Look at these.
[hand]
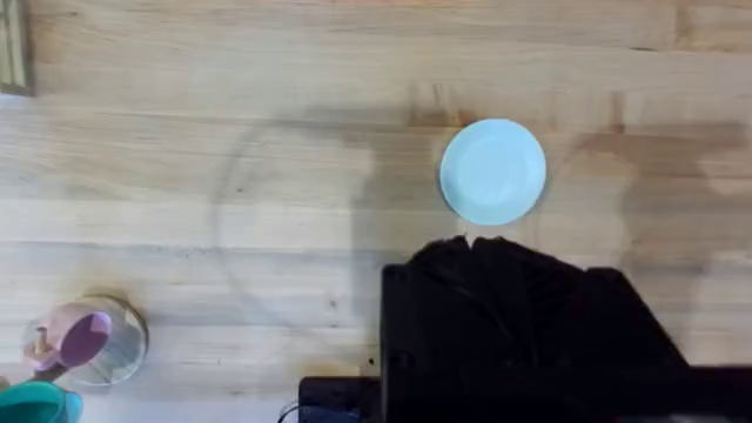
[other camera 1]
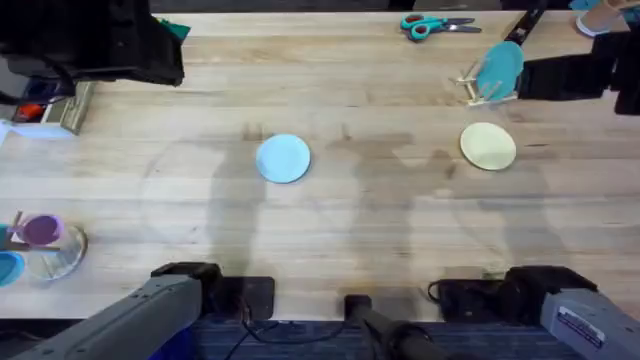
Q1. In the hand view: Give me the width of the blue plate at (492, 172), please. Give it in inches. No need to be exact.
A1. 5 in

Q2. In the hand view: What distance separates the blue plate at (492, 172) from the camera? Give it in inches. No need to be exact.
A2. 18 in

